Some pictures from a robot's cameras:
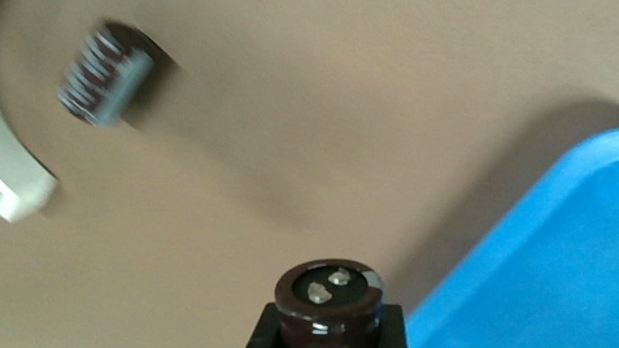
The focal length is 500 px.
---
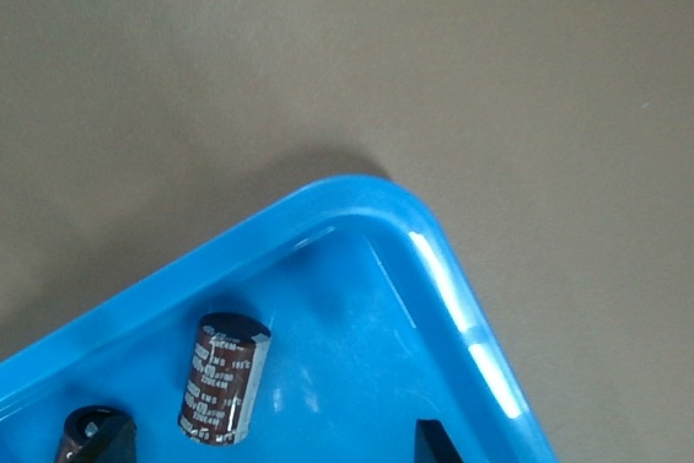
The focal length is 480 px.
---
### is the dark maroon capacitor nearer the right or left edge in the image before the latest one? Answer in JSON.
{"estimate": "left"}

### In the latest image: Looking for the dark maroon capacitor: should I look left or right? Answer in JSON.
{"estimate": "left"}

